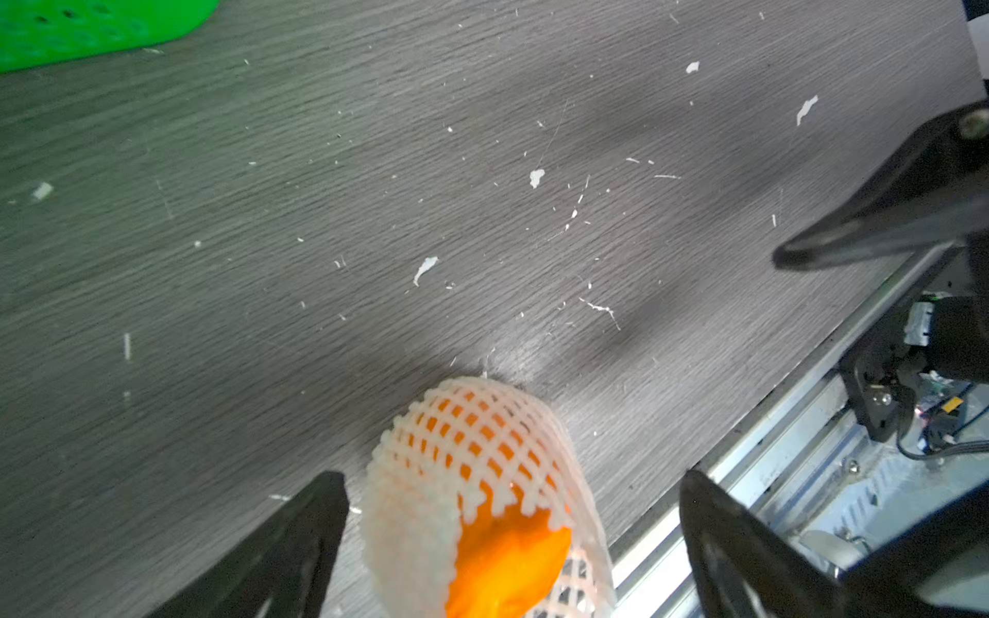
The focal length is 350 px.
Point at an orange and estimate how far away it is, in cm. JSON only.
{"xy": [509, 566], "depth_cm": 10.1}
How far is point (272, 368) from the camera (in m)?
0.143
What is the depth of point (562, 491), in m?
0.118
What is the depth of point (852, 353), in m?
0.265
